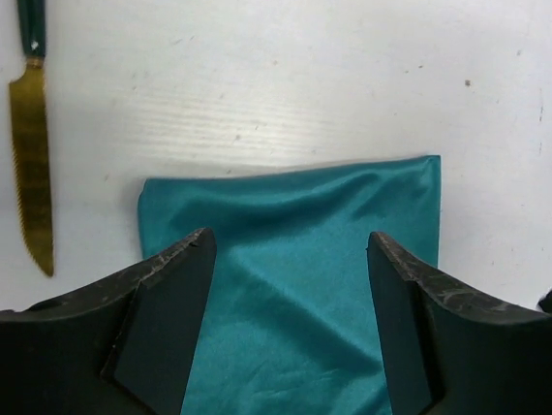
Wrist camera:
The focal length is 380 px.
The knife sits 159 mm from the gripper's fingertips.
The distance from the camera to the plain teal soft-cloth napkin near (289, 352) is 286 mm.
The lateral move that lines the hand up with the plain teal soft-cloth napkin is 5 mm to the left.
